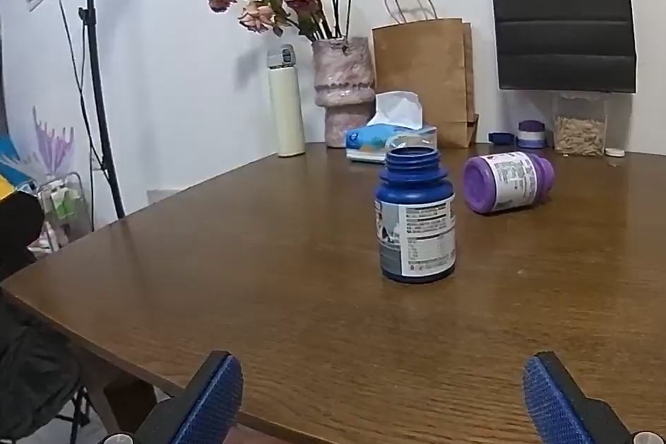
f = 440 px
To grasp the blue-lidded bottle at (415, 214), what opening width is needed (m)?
0.06 m
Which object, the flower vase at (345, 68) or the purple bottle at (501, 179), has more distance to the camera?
the flower vase
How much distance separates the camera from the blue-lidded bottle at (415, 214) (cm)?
32 cm
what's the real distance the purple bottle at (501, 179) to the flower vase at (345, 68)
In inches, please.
21 in
